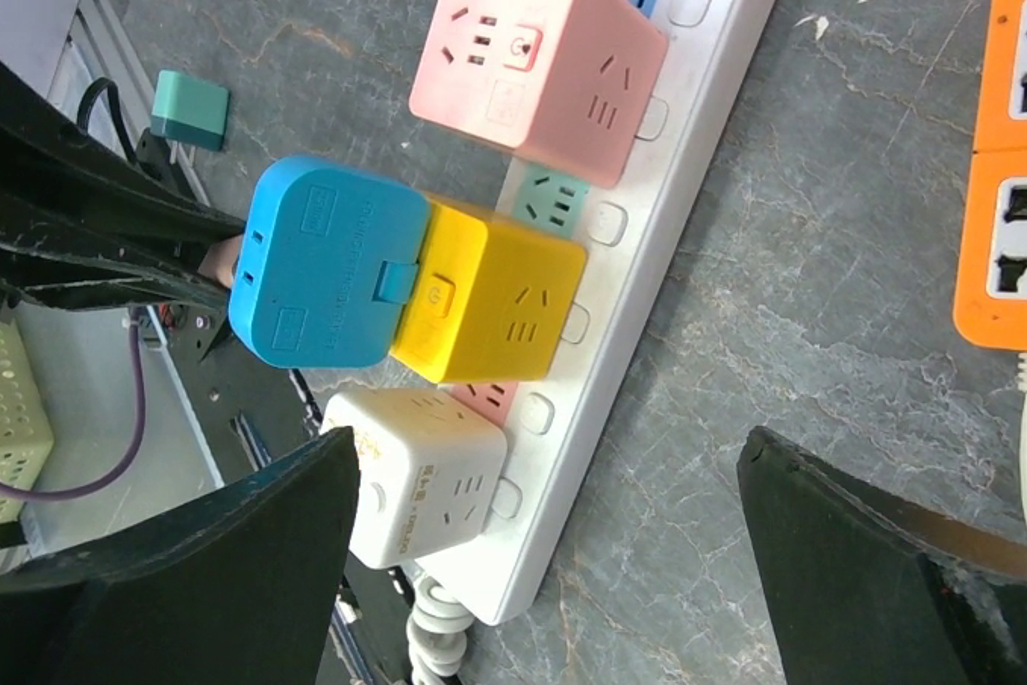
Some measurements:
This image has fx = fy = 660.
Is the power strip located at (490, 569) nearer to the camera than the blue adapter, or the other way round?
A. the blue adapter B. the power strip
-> A
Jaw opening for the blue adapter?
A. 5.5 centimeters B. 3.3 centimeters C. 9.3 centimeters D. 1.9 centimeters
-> A
